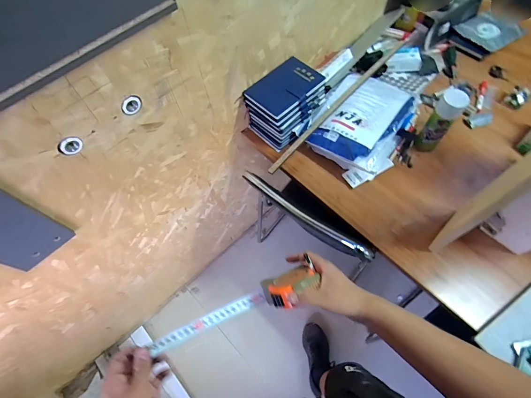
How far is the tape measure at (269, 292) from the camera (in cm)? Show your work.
Edge pixels: (147, 348), (320, 278)
True span ≈ 29.9 cm
Span in the image = √((320 - 147)² + (348 - 278)²) = 187 px
Focal length ≈ 300 px
Depth = focal length · true span / span in the image = 300 · 29.9 / 187 = 48.0 cm
